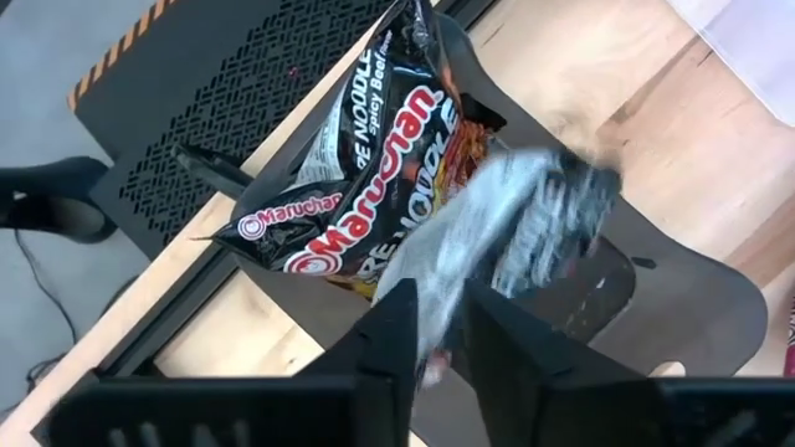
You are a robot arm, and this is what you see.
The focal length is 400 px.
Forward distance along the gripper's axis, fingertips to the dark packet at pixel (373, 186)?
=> Approx. 4.9 centimeters.
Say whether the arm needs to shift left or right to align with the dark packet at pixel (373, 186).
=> Left.
